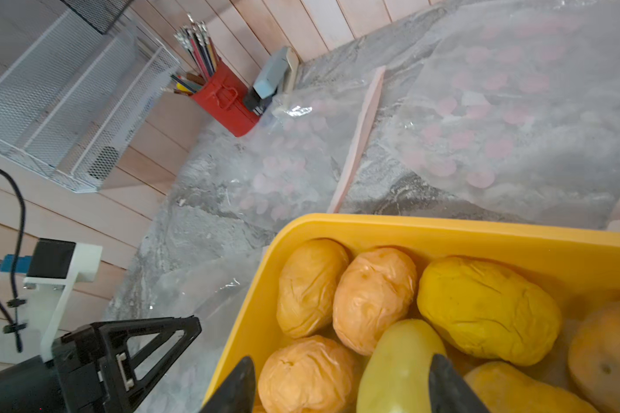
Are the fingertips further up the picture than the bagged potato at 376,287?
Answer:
No.
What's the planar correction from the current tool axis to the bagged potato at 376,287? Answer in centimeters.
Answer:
Go 2.4 cm right and 6.8 cm down.
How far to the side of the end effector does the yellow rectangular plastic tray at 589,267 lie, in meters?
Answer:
Looks like 0.142 m right.
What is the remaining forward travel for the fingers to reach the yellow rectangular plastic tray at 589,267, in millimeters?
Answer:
76 mm ahead.
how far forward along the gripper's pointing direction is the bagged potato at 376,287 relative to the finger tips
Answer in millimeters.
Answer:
Approximately 117 mm.
